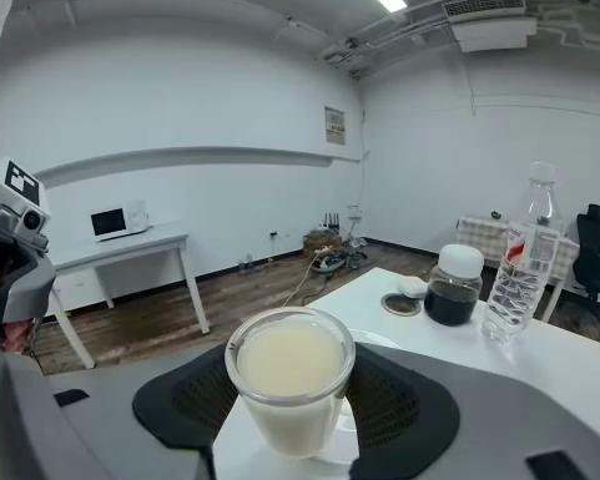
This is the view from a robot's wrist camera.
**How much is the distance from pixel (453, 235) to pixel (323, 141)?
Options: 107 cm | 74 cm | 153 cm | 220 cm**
220 cm

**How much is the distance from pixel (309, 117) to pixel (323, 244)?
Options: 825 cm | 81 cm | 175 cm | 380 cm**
175 cm

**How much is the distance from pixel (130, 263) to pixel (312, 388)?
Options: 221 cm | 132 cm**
221 cm

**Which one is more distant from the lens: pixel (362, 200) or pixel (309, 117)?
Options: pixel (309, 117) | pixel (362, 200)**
pixel (362, 200)

